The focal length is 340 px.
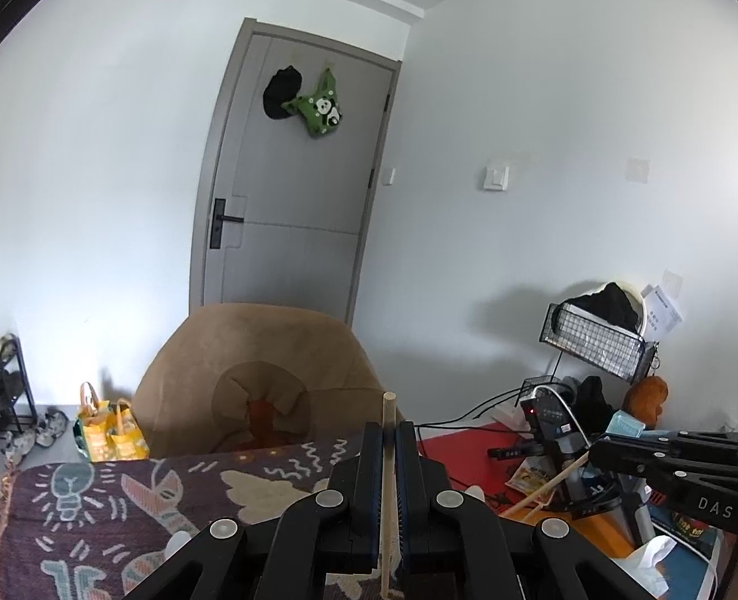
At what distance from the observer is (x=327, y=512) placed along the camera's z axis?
6.9 cm

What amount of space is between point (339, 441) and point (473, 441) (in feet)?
0.898

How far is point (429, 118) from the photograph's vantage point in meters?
1.382

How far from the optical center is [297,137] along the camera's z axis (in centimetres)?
150.5

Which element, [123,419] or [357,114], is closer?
[123,419]

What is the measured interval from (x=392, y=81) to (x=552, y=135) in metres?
1.132

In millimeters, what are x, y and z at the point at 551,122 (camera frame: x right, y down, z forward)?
(545, -570, 846)

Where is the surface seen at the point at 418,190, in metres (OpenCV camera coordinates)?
(0.209, -0.487, 1.442)

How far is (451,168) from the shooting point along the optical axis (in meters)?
1.250

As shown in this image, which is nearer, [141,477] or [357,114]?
[141,477]

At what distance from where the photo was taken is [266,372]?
683 millimetres

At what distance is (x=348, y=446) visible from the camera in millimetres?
548

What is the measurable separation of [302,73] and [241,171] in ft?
1.906

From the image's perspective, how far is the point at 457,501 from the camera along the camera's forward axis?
7.1cm

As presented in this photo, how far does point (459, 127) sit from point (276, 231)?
961 mm

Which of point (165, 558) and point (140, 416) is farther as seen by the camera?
point (140, 416)

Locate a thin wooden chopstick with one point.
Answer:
(387, 490)

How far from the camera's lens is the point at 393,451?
113mm
